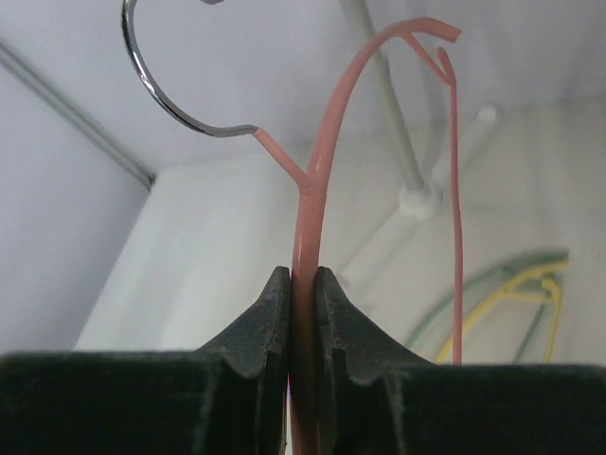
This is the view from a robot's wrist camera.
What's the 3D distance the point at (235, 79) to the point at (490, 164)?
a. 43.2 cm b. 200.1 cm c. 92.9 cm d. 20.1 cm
a
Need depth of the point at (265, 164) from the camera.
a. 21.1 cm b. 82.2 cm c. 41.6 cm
b
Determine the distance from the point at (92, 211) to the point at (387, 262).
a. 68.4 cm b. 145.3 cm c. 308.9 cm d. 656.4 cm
a
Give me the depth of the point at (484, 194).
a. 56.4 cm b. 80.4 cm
a
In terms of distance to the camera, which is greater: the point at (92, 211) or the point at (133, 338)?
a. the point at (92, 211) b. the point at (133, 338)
a
